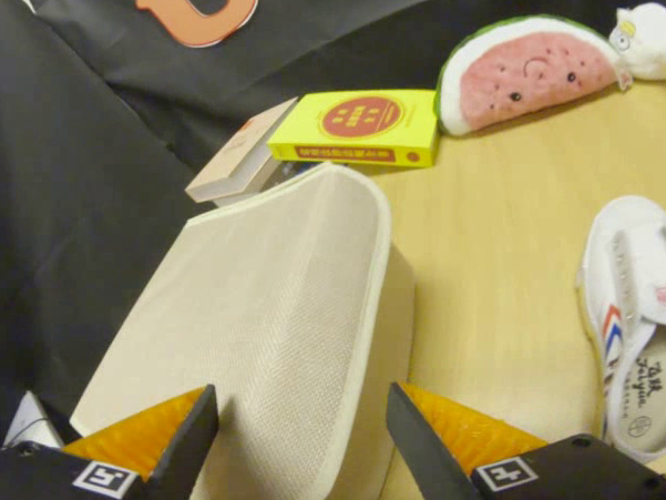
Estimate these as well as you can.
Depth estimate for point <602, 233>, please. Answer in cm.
I'd say 23.9 centimetres.
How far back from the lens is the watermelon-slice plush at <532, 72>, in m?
Its depth is about 0.358 metres.
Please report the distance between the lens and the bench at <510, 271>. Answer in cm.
It's roughly 29.3 centimetres from the lens.
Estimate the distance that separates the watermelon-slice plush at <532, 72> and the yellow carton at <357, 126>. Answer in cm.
About 27.6 centimetres, straight-line.
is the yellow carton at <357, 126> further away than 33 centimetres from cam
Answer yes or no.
yes
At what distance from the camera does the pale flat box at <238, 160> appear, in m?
About 0.563 metres from the camera.
